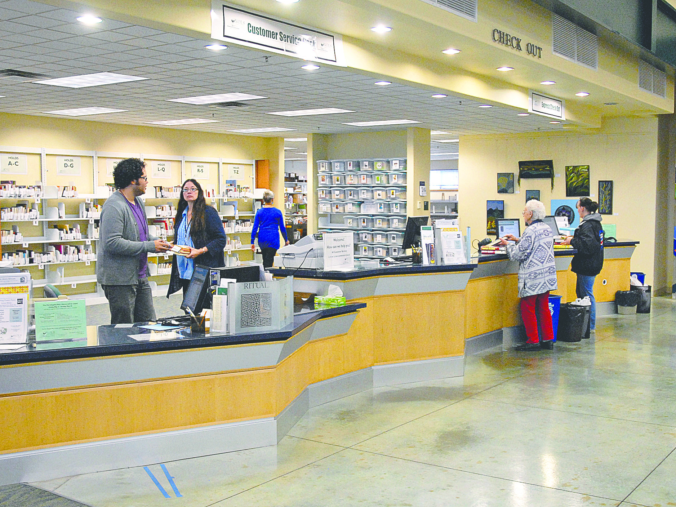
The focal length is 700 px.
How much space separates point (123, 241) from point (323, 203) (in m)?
9.61

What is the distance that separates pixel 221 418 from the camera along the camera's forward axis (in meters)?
4.28

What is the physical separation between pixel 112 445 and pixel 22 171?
26.4ft

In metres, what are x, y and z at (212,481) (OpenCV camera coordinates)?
(-0.70, 1.26, 3.87)

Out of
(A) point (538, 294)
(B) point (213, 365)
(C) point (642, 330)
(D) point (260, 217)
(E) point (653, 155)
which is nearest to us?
(B) point (213, 365)

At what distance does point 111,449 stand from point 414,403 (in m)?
2.41

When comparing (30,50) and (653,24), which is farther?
(653,24)

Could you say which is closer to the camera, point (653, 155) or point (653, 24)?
point (653, 24)

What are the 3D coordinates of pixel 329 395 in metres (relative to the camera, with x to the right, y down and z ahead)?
(-0.07, 1.12, 5.52)

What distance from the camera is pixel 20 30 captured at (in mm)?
5366

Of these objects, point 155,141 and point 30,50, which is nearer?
point 30,50

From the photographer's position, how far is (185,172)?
13.3m

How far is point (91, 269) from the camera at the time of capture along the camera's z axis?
11.9 meters

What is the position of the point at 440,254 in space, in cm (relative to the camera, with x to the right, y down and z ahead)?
(97, 1, 658)

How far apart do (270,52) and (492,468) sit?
3.74 meters

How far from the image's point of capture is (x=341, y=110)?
10.5m

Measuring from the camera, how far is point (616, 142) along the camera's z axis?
1288cm

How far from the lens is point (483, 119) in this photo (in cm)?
1159

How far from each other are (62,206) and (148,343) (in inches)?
310

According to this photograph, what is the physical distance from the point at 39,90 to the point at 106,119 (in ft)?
10.1

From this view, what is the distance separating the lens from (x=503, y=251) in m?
7.95

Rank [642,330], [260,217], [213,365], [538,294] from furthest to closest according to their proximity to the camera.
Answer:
[260,217], [642,330], [538,294], [213,365]

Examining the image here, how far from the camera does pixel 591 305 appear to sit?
8.35 meters
